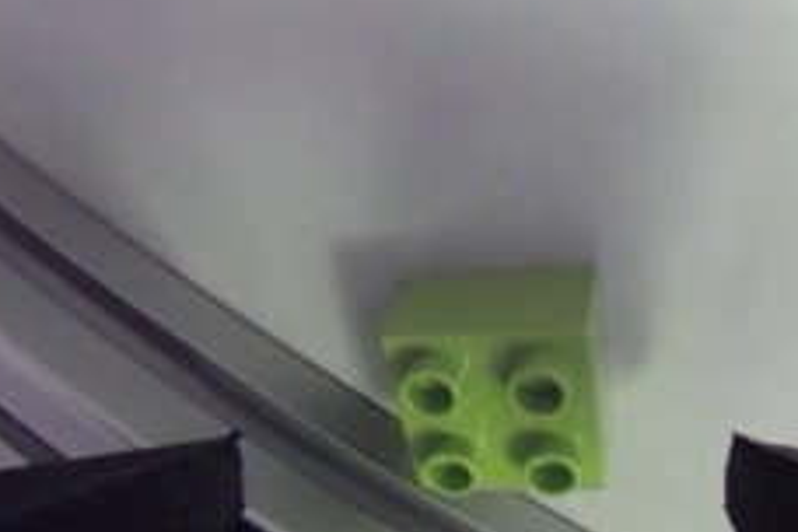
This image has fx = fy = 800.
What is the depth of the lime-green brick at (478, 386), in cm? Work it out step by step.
Actual size ≈ 3.0 cm
Endpoints: (390, 394), (596, 376)
Size in pixels = √((596 − 390)² + (394 − 376)²) = 207 px
Depth = focal length × actual size / size in pixels = 800 × 3.0 / 207 = 11.6 cm
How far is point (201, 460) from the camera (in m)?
0.088
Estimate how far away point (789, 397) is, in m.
0.131
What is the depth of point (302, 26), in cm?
11.6
